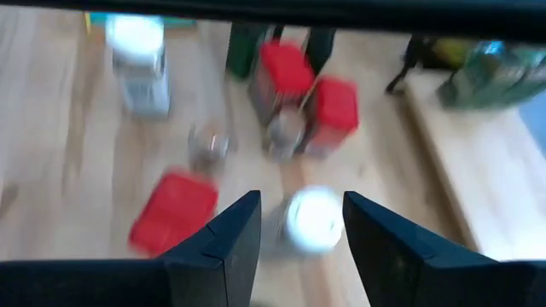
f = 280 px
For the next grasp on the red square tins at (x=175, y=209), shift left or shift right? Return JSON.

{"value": "left"}

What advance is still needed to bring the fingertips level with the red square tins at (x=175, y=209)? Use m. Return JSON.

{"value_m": 0.083}

